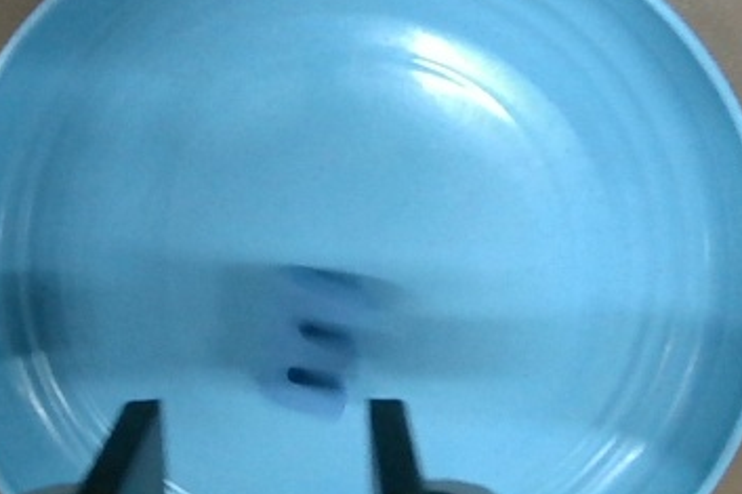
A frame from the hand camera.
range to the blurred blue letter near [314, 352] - 0.205 metres
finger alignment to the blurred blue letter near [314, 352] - 0.010 metres to the right / 0.002 metres up
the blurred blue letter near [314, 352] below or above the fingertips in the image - above
